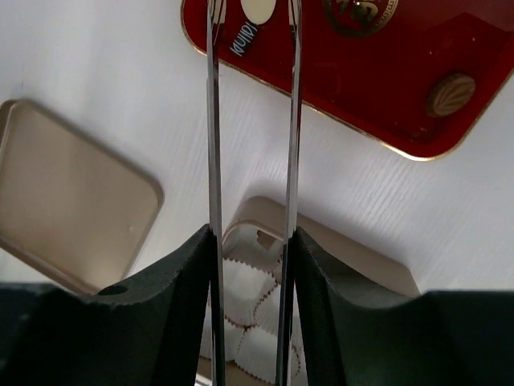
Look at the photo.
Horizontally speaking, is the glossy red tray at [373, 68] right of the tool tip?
Yes.
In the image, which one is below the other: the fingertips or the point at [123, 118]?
The fingertips.
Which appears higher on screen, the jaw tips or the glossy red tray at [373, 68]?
The glossy red tray at [373, 68].
